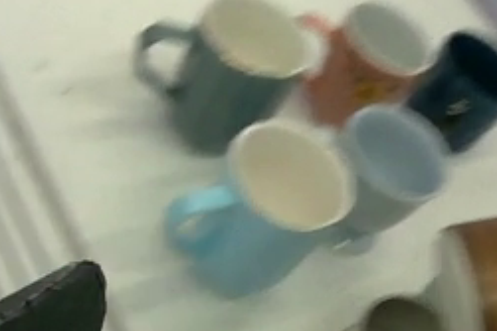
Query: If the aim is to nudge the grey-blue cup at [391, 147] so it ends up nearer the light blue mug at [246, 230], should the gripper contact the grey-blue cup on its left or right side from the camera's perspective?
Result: right
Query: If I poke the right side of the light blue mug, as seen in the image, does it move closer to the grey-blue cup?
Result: no
